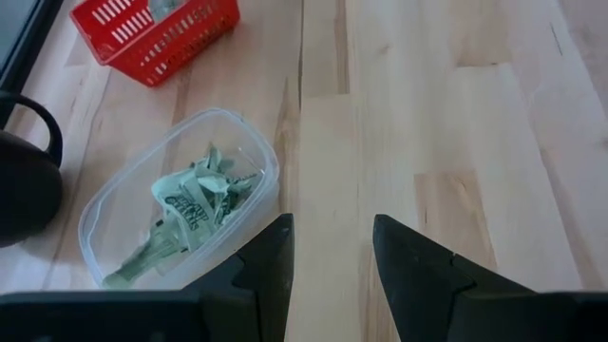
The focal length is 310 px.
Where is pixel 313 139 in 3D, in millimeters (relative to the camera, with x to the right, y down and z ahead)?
(5, -29, 259)

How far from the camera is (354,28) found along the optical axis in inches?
11.64

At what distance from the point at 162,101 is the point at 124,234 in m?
0.14

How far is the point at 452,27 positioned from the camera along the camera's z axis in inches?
10.68

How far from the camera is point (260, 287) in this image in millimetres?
61

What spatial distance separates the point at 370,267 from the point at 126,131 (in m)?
0.27

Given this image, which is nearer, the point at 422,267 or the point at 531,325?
the point at 531,325

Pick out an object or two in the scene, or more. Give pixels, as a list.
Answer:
- clear plastic tub [180,205]

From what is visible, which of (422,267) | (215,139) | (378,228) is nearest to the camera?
(422,267)

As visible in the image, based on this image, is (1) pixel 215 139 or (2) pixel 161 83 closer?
(1) pixel 215 139

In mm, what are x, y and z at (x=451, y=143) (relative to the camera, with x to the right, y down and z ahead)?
(109, -23, 230)

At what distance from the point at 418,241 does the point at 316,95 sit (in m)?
0.21

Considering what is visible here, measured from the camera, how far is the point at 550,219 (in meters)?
0.20

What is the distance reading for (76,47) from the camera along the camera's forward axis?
1.269 ft

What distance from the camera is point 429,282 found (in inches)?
2.64

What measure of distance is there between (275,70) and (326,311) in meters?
0.22

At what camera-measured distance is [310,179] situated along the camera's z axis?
0.805 ft

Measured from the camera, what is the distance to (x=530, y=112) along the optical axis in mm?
226
